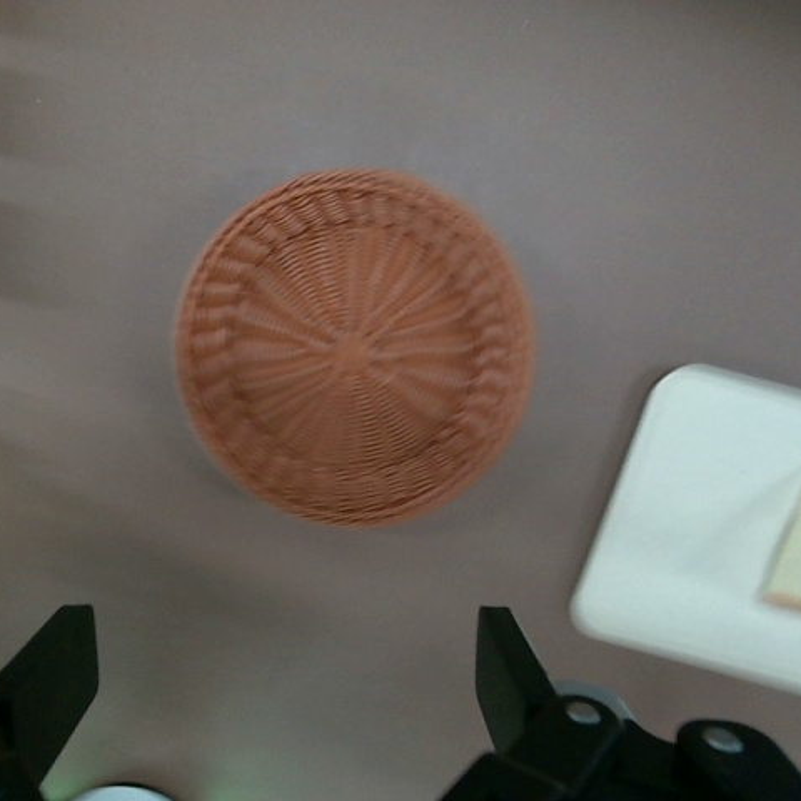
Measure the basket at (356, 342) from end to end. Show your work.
True span ≈ 29.2 cm
Endpoints: (176, 347), (533, 347)
Span in the image = 533 - 176 = 357 px
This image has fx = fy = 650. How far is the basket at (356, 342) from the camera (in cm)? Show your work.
Distance = focal length × true span / span in the image = 650 × 29.2 / 357 = 53.2 cm
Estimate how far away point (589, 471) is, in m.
0.593
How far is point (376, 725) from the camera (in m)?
0.659
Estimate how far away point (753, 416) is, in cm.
56.9
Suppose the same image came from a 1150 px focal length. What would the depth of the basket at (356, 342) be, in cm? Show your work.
Distance = focal length × true span / span in the image = 1150 × 29.2 / 357 = 94.1 cm
